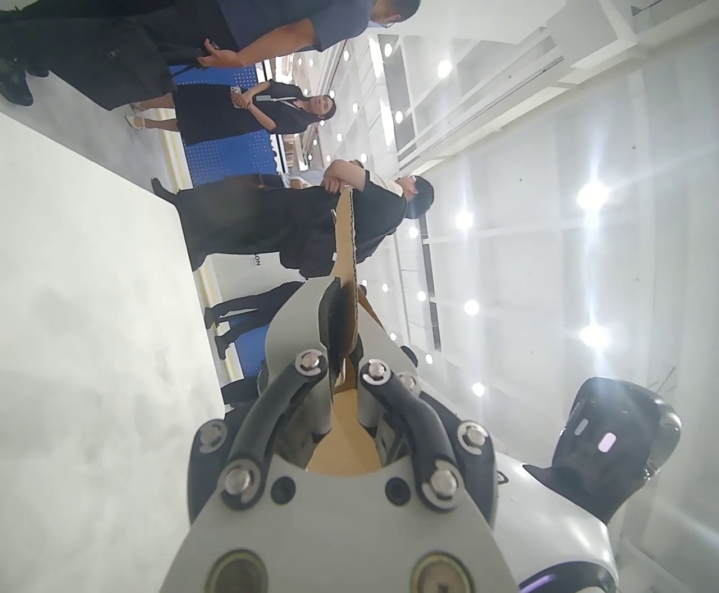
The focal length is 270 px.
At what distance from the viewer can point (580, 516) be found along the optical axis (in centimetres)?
39.6

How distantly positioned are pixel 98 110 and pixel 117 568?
2233 mm

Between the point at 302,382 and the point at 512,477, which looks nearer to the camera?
the point at 302,382

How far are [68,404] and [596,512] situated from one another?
799 millimetres

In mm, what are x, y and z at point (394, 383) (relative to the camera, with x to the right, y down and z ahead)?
(15, 25, 82)

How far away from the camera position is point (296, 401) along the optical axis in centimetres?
7.9

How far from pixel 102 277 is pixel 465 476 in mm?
437

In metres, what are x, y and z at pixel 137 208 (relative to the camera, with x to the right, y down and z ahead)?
(-0.370, -0.167, 0.466)

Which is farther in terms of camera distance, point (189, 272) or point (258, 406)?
point (189, 272)

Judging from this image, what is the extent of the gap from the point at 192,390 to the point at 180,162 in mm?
3231

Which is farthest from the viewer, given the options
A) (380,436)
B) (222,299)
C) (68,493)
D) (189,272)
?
(222,299)

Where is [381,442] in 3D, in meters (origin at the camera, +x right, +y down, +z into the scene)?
(0.012, 0.045, 0.085)

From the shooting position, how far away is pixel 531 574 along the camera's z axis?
32.8 centimetres

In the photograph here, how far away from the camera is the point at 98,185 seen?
0.35 metres

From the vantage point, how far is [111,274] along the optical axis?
13.82 inches

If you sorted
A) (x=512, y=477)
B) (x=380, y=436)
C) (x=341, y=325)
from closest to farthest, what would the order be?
1. (x=380, y=436)
2. (x=341, y=325)
3. (x=512, y=477)

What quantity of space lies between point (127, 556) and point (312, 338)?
37.1 centimetres

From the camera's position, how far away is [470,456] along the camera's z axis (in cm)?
6.5

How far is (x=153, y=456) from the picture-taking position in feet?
1.19

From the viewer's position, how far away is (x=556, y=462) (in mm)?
518

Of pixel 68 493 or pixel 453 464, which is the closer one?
pixel 453 464

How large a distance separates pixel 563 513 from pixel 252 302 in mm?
2762

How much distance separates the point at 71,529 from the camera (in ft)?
0.64
